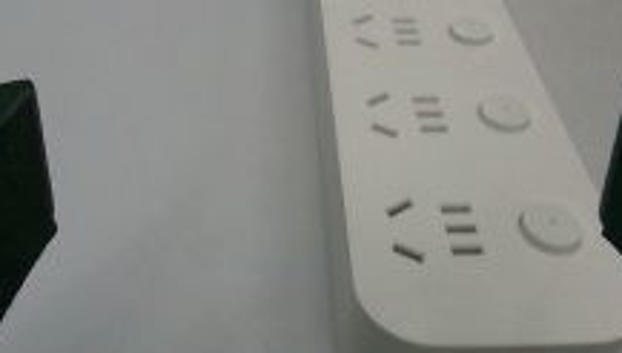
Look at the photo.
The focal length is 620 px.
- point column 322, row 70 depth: 0.217 m
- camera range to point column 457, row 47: 0.212 m
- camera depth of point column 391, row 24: 0.220 m
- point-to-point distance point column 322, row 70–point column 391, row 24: 0.030 m
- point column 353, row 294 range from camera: 0.146 m
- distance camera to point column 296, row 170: 0.211 m
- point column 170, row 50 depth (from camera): 0.254 m
